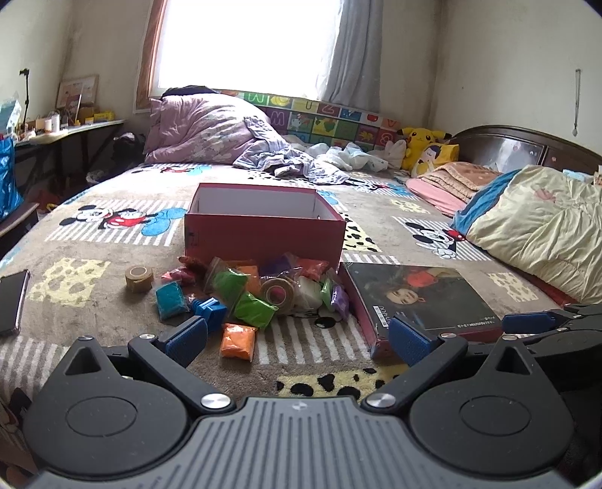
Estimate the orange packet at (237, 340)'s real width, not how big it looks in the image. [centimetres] approx. 4 centimetres
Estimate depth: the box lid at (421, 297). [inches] approx. 18 inches
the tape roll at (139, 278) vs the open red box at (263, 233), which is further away the open red box
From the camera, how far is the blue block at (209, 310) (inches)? approx. 14 inches
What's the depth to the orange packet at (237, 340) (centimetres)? approx. 33 centimetres
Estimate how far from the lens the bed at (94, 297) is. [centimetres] approx. 35 centimetres
